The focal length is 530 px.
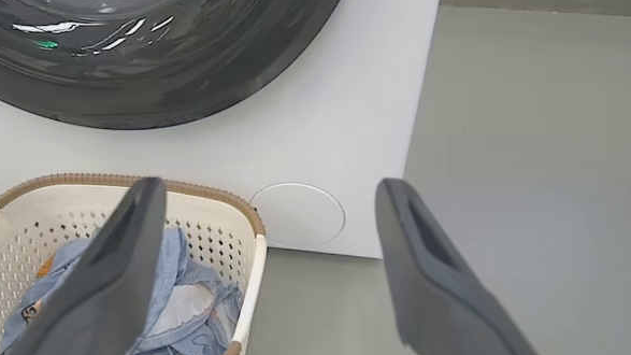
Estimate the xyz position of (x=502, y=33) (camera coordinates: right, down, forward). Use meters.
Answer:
(0.370, -0.287, 1.089)

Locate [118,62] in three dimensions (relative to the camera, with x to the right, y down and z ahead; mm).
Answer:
(-165, -95, 424)

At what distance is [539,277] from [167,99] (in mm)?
458

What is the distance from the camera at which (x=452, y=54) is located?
3.345 ft

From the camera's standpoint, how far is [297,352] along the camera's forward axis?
55.8cm

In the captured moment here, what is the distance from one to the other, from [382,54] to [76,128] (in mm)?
312

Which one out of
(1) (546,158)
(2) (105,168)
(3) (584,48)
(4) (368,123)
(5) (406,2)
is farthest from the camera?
(3) (584,48)

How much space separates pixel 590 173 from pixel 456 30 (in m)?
0.439

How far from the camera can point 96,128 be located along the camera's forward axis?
0.517 metres

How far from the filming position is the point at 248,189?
56.2 cm

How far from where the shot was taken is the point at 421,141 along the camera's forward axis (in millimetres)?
813

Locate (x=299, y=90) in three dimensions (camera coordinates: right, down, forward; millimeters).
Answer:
(-15, -76, 468)

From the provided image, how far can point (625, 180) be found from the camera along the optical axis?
775 millimetres

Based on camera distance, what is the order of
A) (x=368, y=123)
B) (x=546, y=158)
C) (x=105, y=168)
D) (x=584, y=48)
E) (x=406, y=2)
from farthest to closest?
1. (x=584, y=48)
2. (x=546, y=158)
3. (x=105, y=168)
4. (x=368, y=123)
5. (x=406, y=2)

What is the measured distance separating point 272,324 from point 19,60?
35.9cm

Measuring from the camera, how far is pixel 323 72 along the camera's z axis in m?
0.454

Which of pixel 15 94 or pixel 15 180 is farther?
pixel 15 180

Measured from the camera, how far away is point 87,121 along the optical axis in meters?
0.465

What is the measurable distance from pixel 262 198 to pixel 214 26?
22.0cm

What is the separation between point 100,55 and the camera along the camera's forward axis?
0.423 meters

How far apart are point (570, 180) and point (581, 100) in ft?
0.728
